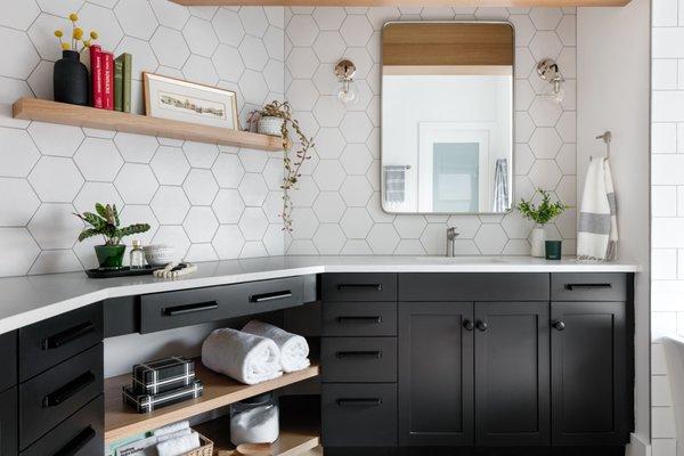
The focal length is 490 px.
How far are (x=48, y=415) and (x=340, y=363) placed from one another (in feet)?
4.19

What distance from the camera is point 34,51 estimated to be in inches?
75.6

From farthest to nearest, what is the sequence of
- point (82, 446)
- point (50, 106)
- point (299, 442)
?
point (299, 442), point (50, 106), point (82, 446)

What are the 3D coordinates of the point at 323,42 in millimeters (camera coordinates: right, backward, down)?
(-112, -2883, -1101)

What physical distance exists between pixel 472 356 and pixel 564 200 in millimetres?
1201

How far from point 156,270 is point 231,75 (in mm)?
1217

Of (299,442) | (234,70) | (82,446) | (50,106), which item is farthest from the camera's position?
(234,70)

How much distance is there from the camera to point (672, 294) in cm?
219

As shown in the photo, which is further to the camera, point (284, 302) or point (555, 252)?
point (555, 252)

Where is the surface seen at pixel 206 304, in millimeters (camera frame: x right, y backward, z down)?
(-522, -1874, 297)

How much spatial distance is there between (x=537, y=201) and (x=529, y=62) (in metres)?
0.82

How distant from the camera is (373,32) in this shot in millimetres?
2881

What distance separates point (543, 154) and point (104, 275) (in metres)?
2.42

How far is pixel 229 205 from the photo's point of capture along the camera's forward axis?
2.62 metres

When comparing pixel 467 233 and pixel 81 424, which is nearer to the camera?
pixel 81 424

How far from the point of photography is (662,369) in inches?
86.0

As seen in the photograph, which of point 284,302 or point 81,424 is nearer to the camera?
point 81,424

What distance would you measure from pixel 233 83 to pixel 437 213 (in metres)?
1.37

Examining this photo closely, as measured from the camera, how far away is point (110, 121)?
1962mm

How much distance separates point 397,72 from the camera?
2.87 meters

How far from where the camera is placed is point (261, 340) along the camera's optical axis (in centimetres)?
211

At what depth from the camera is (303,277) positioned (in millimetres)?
2203

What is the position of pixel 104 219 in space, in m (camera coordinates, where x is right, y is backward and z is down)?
(-0.97, -1.98, -0.03)
